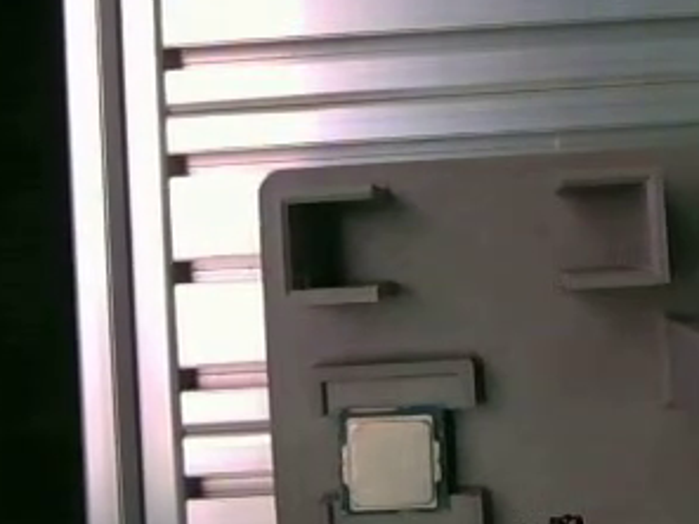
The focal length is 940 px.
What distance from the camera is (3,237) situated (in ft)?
4.24

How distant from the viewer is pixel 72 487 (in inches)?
50.58

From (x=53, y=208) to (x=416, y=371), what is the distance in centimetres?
103.6

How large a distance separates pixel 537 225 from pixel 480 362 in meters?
0.05

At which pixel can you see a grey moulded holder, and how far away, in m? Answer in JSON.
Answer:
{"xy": [565, 376], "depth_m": 0.333}

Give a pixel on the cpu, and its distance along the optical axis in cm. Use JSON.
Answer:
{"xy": [393, 456], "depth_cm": 33.1}

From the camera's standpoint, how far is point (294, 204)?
31.2 centimetres

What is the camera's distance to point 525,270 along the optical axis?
33.4 cm

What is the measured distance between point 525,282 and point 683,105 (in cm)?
8.8

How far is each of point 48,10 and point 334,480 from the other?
108.2 centimetres

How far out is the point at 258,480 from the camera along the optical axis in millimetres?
360

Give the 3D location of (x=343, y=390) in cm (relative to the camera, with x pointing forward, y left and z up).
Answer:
(33.8, 0.1, -4.5)

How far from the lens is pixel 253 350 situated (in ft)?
1.18

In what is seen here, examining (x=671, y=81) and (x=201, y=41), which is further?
(x=201, y=41)

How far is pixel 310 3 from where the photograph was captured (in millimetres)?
351

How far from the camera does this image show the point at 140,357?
366 millimetres

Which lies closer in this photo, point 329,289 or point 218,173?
point 329,289

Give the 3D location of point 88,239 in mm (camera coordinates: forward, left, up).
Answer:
(367, 96, 9)

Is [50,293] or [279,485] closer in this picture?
[279,485]
